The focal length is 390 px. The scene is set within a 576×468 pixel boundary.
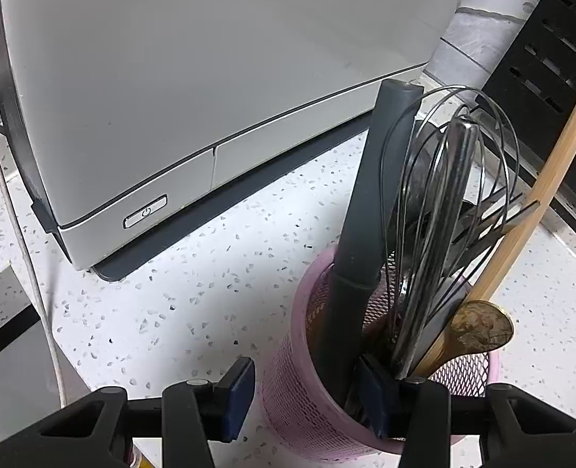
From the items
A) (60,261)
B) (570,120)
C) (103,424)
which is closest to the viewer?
(103,424)

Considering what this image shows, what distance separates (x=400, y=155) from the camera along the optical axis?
11.1cm

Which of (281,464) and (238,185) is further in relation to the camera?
(238,185)

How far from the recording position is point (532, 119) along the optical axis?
29.1cm

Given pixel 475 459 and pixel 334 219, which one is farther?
pixel 334 219

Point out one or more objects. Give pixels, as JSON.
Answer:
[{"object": "pink mesh cylinder holder", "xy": [306, 405]}]

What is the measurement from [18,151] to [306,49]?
16.8 cm

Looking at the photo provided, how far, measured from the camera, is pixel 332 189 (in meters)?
0.308

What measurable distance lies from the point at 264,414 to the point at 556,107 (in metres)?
0.331

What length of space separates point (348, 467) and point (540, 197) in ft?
0.553

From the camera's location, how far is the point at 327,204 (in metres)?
0.298

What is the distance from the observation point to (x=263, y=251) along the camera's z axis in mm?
259

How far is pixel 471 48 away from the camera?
0.345 m

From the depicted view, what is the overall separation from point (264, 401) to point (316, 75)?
7.82 inches

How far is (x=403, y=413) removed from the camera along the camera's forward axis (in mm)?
91

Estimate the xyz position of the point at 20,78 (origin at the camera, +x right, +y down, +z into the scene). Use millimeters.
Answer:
(-87, -53, 98)

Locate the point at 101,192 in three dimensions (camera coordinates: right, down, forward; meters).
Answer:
(-0.086, -0.021, 0.167)

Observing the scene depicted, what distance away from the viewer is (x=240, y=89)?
195 mm
